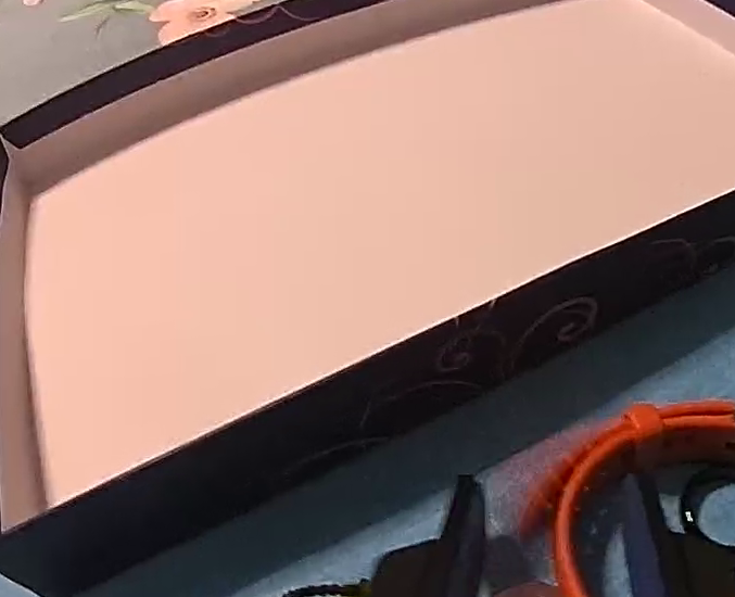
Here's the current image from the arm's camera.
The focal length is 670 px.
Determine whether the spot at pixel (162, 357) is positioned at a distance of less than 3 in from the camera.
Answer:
No.
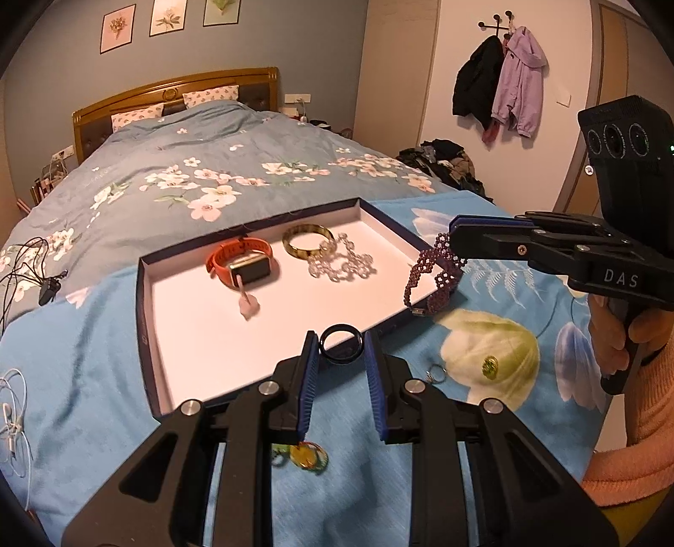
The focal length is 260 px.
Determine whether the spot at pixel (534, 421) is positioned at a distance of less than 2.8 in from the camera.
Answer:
No.
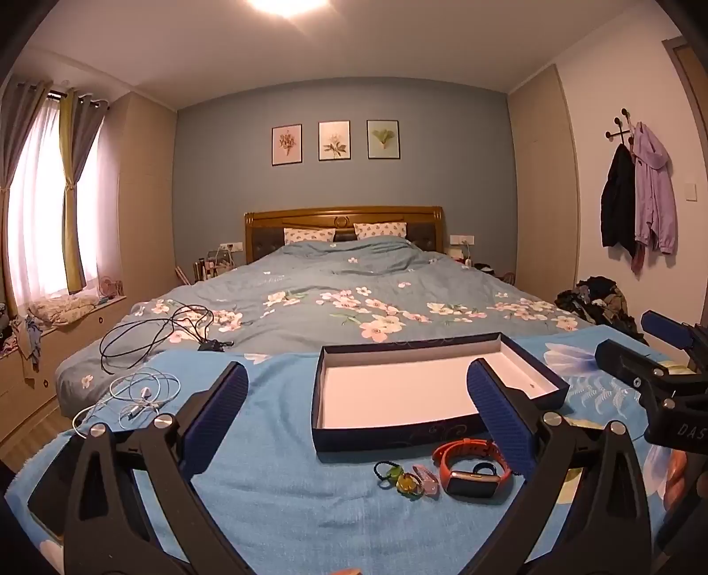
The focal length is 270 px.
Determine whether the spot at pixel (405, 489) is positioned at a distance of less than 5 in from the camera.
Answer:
No.
